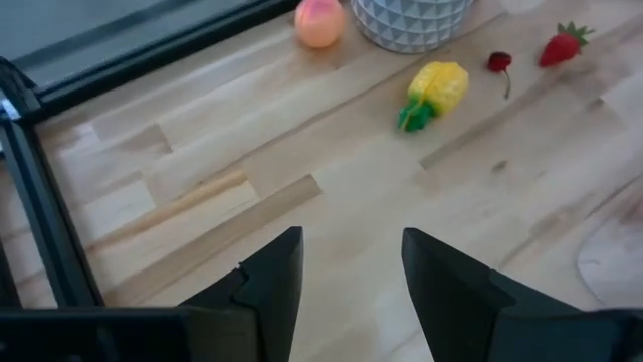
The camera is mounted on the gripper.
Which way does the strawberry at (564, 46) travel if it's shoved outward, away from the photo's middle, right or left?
right
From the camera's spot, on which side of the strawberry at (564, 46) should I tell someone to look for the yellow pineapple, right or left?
left
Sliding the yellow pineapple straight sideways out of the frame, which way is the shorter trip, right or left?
right
